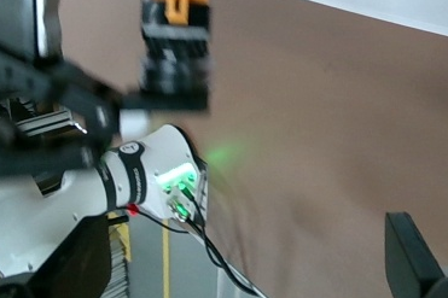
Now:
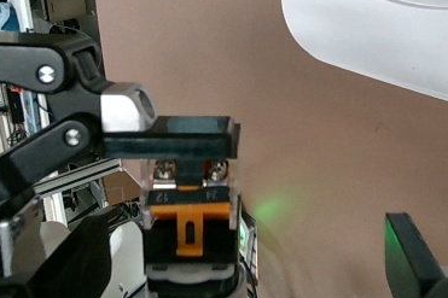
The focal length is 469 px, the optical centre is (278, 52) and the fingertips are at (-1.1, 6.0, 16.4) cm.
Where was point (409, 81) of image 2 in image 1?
[358, 5]
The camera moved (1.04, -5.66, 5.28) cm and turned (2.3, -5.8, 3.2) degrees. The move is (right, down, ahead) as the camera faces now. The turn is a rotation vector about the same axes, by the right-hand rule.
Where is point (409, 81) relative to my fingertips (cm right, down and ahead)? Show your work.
In image 1: (358, 5)
Lens distortion: small
With the camera's turn undone = (358, 5) rotated by (-2.3, 5.8, -3.2) degrees = (405, 17)
Disparity in y = 17 − 81 = -64 px
Pixels from centre = 17 − 52 = -35 px
Depth = (focal length × move down − pixels from centre × move ahead) ÷ disparity = (469 × (-5.66) − (-35) × 5.28) ÷ (-64) = (-2654.54 − (-184.8)) ÷ (-64) = -2469.74 ÷ (-64) = 38.6 cm
Right of the camera = (x − centre x) × depth ÷ focal length = (409 − 278) × 38.6 ÷ 469 = 10.8 cm
Down from the camera = (y − centre y) × depth ÷ focal length = (81 − 52) × 38.6 ÷ 469 = 2.4 cm
Offset = (right, down, depth) − fingertips = (10.8, 2.4, 38.6) − (-1.1, 6.0, 16.4) = (11.9, -3.6, 22.2) cm
Between the fingers? no
